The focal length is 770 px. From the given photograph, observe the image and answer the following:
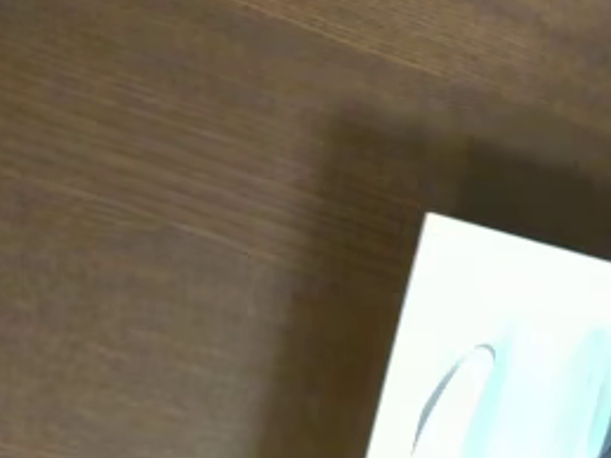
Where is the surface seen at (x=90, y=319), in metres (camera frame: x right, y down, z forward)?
(-0.092, 0.039, 0.321)

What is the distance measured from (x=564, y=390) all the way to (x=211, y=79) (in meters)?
0.223

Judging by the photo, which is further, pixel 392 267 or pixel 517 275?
pixel 392 267

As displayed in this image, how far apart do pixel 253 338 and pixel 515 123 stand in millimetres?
162

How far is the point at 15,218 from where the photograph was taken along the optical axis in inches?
12.29

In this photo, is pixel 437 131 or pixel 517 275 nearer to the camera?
pixel 517 275

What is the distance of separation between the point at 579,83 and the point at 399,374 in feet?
0.564

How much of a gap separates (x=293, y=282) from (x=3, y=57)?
15.7 centimetres

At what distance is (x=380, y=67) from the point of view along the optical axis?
0.355 meters

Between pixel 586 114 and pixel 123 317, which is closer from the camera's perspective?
pixel 123 317

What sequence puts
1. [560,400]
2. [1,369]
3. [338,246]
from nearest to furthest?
[1,369], [338,246], [560,400]

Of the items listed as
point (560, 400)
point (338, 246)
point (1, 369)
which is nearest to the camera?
point (1, 369)

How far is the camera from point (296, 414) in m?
0.347

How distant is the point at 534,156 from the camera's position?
1.238 feet

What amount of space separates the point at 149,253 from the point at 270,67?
0.098m

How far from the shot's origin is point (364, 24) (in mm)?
352

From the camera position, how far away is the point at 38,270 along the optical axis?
31.5 centimetres

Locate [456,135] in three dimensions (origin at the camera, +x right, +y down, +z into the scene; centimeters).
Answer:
(7.0, -4.4, 36.6)

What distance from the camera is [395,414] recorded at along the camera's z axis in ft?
1.121

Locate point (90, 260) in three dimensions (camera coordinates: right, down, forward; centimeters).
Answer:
(-9.2, 1.4, 32.1)

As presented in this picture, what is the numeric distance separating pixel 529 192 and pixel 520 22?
0.082 meters

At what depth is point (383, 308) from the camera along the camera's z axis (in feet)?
1.172

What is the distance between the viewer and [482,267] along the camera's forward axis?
1.038ft
